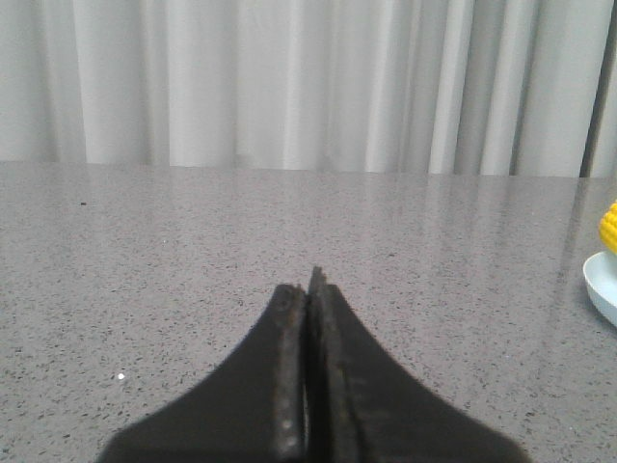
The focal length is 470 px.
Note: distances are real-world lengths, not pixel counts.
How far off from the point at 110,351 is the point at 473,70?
0.66 metres

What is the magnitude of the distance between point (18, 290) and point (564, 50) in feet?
2.51

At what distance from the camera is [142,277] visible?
0.37 metres

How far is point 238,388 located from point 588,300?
0.37 metres

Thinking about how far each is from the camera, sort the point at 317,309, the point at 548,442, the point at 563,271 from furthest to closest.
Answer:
the point at 563,271, the point at 548,442, the point at 317,309

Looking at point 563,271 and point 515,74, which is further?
point 515,74

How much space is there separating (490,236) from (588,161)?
1.330 ft

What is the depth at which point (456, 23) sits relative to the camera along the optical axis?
691 mm

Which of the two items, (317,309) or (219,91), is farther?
(219,91)

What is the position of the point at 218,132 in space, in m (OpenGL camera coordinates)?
(-0.142, 0.121, -0.738)

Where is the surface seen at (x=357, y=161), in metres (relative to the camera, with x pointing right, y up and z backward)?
(0.077, 0.078, -0.760)

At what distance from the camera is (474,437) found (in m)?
0.06

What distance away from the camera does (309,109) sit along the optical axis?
72.7 centimetres

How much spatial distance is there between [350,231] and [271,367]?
1.355 feet

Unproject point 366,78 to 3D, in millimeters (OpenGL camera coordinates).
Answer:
(87, 200, -721)

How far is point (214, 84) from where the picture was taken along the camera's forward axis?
28.09 inches

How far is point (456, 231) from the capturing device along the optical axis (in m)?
0.50

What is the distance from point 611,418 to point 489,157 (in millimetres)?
574

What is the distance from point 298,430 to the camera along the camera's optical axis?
0.06m

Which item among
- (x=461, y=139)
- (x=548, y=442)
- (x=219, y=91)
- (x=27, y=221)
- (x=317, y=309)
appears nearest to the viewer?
(x=317, y=309)

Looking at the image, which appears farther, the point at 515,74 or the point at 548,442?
the point at 515,74

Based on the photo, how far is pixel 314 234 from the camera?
18.68 inches

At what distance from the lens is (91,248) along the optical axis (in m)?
0.42
